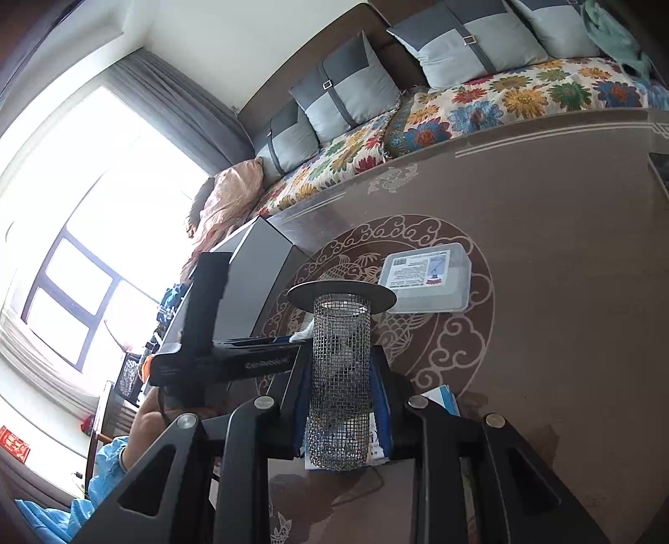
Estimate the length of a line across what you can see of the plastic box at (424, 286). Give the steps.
Physical size ≈ 6.4 cm
Endpoints: (424, 248), (425, 312)
Size in pixels = √((425 − 424)² + (312 − 248)²) = 64 px
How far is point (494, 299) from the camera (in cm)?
20.3
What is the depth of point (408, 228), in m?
0.336
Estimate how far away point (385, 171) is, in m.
0.480
